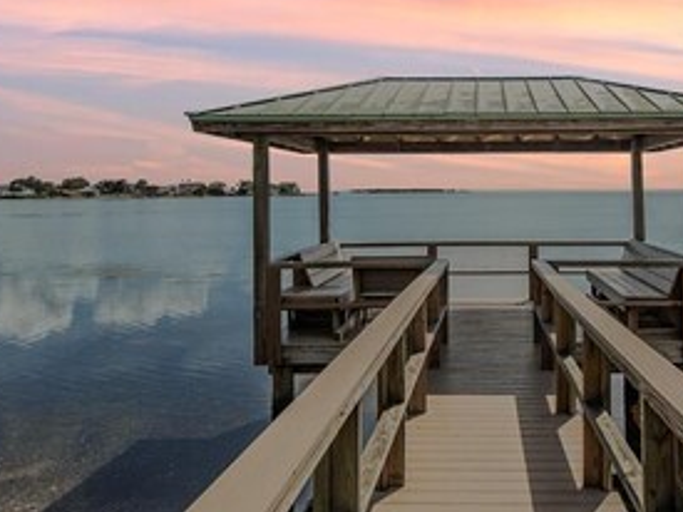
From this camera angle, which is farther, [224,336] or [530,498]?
[224,336]

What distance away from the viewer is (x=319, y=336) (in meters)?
10.3

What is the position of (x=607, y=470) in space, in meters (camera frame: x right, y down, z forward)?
(1.62, 1.30, 4.97)

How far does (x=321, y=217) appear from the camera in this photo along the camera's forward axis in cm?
1439

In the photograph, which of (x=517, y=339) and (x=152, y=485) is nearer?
(x=517, y=339)

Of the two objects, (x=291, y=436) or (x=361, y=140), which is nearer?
(x=291, y=436)

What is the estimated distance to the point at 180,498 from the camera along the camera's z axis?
12.8 m

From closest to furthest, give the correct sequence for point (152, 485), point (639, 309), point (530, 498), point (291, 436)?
1. point (291, 436)
2. point (530, 498)
3. point (639, 309)
4. point (152, 485)

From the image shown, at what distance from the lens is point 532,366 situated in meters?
8.81

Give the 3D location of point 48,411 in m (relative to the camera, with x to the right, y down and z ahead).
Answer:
(-5.85, 3.10, 18.70)

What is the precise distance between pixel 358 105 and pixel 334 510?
6926 mm

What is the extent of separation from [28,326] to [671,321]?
25.5 metres

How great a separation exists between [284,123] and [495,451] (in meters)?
4.46

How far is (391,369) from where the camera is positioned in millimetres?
4958

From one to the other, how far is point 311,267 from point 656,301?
4.01m

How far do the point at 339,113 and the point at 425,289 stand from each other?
3.47 meters

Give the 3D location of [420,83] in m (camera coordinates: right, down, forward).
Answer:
(1.11, -2.37, 11.19)

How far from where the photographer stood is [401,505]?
4985 mm

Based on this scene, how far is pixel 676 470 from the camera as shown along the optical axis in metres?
3.02

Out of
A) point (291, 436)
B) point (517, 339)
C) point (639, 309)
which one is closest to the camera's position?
point (291, 436)

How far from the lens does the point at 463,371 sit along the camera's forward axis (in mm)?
8706

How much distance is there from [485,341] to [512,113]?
2.98 meters

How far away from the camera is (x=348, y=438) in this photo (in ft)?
11.2
